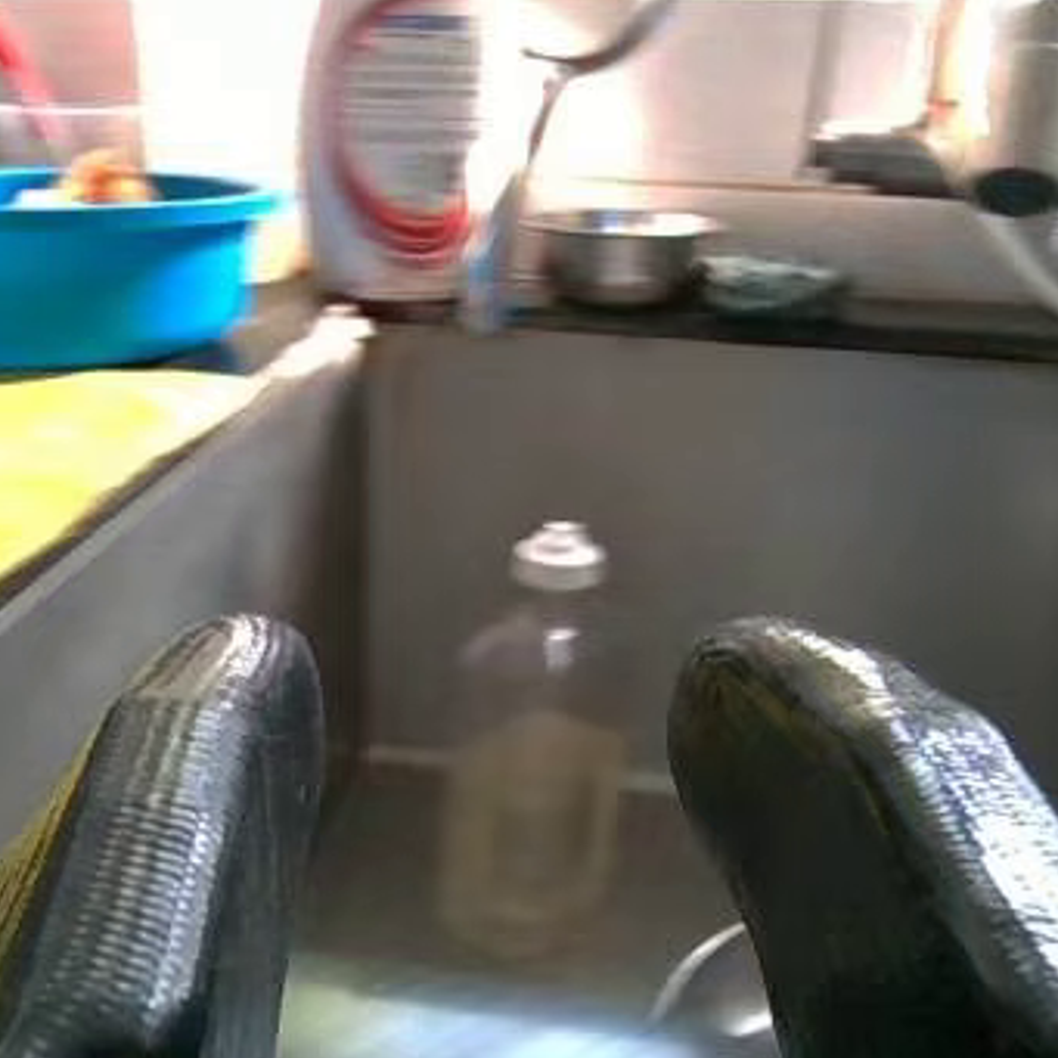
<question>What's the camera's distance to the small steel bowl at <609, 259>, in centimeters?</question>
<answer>Roughly 53.1 centimeters.</answer>
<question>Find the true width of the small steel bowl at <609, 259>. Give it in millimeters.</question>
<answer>roughly 42 millimeters</answer>
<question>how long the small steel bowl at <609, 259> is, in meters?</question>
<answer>Roughly 0.063 meters at its longest.</answer>
